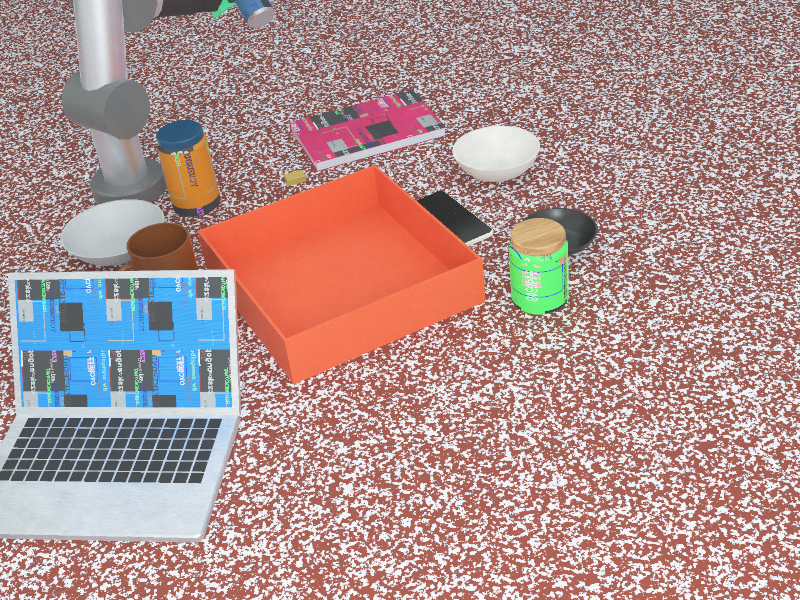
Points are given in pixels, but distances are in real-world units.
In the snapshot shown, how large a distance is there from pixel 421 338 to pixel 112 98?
64.5 centimetres

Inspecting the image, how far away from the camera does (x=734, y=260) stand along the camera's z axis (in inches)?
65.45

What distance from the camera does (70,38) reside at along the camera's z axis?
2.524 meters

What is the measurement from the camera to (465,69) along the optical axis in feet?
7.282

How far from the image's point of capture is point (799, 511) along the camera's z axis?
1.290 m

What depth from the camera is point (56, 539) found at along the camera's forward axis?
1.364 metres

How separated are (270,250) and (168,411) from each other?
0.379 meters

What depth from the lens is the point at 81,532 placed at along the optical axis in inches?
53.39

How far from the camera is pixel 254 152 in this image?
2.048m

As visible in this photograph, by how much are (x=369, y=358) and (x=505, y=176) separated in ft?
1.457

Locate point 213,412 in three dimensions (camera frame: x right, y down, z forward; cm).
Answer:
(-24.0, 14.5, 149.5)

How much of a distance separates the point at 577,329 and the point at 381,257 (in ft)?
1.105

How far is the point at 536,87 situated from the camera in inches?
84.01

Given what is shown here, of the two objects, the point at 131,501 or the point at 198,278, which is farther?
the point at 198,278

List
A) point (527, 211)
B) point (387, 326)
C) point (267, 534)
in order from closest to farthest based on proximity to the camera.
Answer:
point (267, 534)
point (387, 326)
point (527, 211)

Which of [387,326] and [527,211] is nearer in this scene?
[387,326]

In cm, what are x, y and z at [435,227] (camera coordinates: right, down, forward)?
(5.2, -10.6, 169.5)
